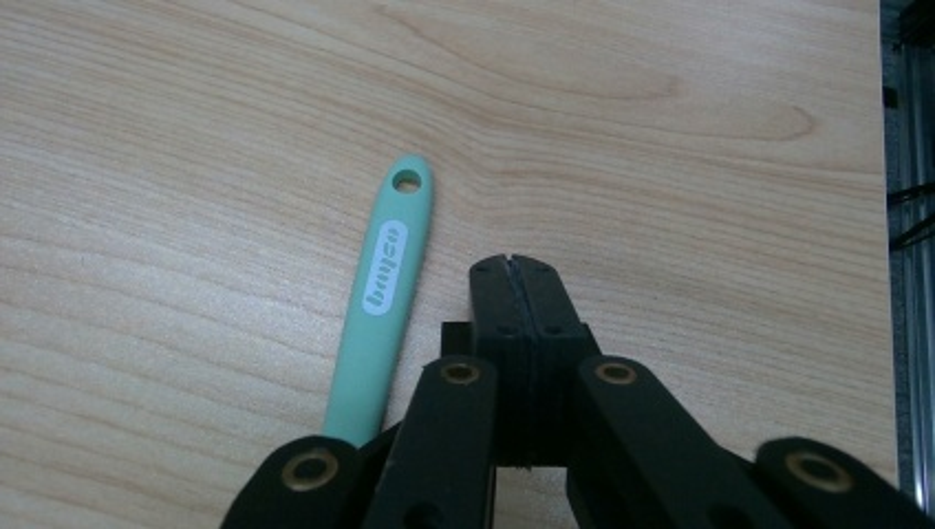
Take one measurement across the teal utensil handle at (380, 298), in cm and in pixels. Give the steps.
Real size ≈ 1.4 cm
Opposite edges: (351, 291), (409, 306)
Size in pixels = √((409 − 351)² + (306 − 291)²) = 60 px
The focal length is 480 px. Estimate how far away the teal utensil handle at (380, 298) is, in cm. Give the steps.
Distance = focal length × real size / size in pixels = 480 × 1.4 / 60 = 11.2 cm
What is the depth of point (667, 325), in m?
0.122
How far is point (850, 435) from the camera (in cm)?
11.4
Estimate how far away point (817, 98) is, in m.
0.147
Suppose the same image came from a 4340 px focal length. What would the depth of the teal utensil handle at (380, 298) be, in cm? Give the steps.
Distance = focal length × real size / size in pixels = 4340 × 1.4 / 60 = 101.3 cm
